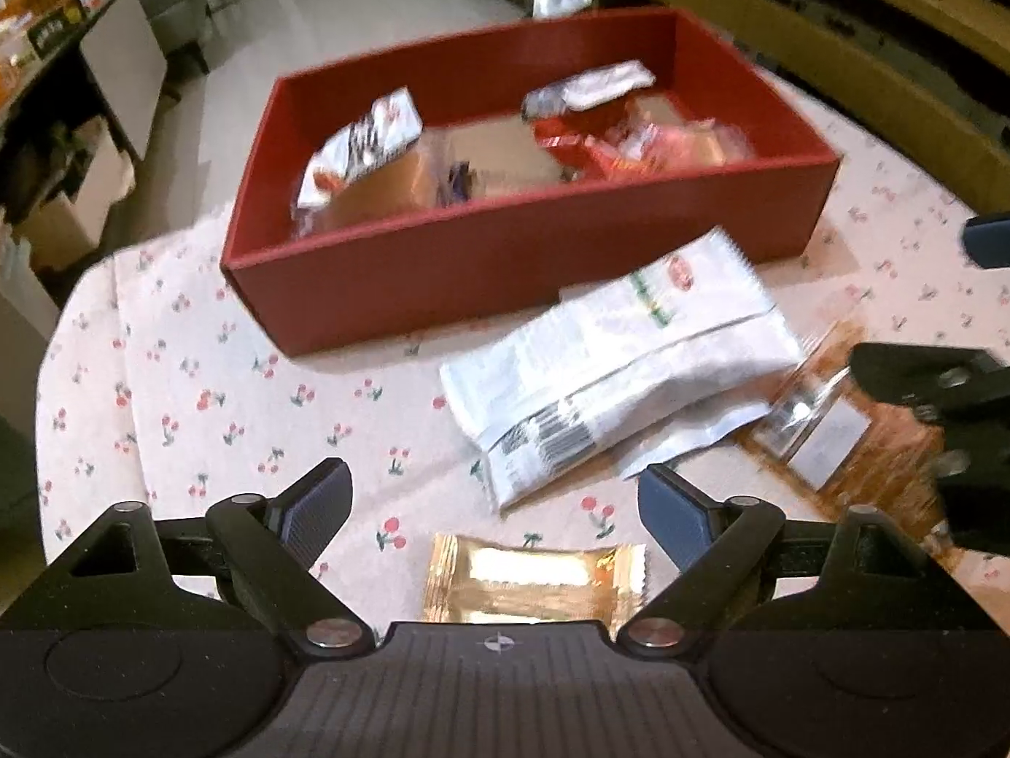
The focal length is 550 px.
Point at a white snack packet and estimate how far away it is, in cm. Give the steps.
Position in the image: (691, 326)
Opposite edges: (584, 294), (648, 426)
Size in pixels = sqrt((648 - 584)^2 + (426 - 294)^2) = 147 px
Real size ≈ 6.0 cm
Distance = focal length * real size / size in pixels = 550 * 6.0 / 147 = 22.4 cm
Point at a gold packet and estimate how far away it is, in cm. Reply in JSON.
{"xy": [477, 583], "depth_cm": 19.3}
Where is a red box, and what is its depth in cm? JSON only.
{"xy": [505, 254], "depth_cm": 23.4}
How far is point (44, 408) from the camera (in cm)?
24.3
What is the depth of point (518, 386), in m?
0.22
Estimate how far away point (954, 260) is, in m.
0.26
